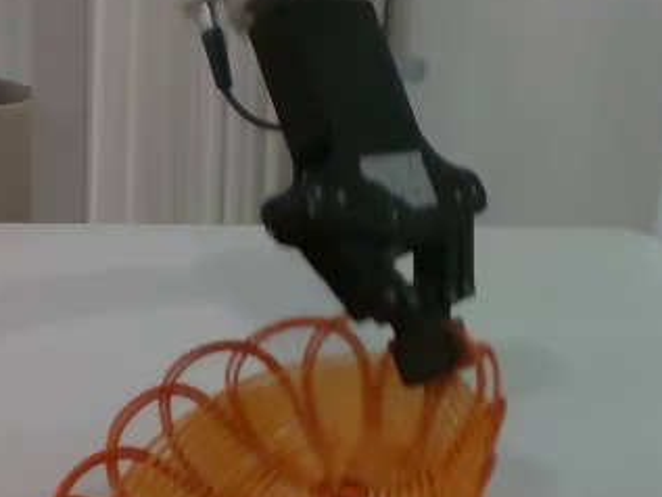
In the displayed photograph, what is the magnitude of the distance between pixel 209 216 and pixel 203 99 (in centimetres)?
17.3

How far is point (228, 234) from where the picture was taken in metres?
0.775

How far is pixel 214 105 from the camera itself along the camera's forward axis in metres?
1.843

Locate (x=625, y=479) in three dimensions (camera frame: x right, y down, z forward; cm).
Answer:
(11.3, 8.9, 47.7)

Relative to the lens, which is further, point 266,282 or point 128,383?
point 266,282

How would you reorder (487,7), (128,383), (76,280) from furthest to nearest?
(487,7), (76,280), (128,383)

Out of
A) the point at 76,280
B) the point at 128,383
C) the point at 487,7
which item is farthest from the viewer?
the point at 487,7

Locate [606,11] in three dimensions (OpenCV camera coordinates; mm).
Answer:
(273, -235, 1252)

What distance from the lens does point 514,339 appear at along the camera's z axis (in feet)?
2.059

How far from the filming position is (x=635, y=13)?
119.5 cm

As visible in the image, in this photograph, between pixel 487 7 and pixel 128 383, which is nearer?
pixel 128 383

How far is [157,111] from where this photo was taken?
1.836m

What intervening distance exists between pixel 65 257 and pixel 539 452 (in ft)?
1.033

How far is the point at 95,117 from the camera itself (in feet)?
5.978

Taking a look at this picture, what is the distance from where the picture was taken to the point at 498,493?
457mm

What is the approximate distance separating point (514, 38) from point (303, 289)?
86.2 cm

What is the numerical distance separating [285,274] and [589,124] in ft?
2.152

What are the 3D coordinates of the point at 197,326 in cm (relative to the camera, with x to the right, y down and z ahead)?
(-6.4, 3.8, 61.2)

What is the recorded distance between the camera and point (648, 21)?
3.833ft

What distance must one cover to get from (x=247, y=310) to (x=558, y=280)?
0.654 ft

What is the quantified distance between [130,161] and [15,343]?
130.2 cm

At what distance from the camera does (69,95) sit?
1.889 metres
